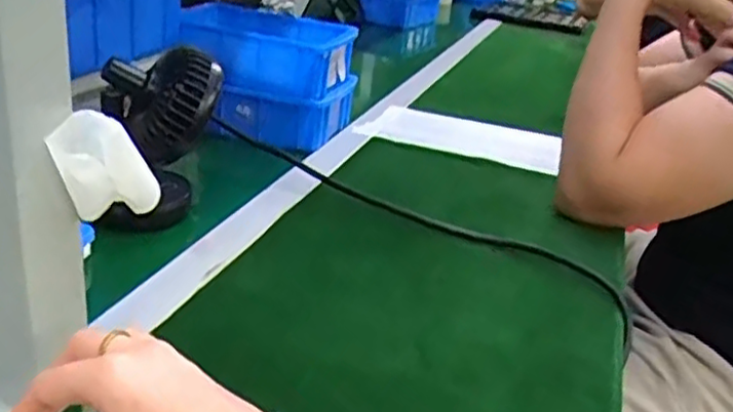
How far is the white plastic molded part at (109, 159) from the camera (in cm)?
35.5
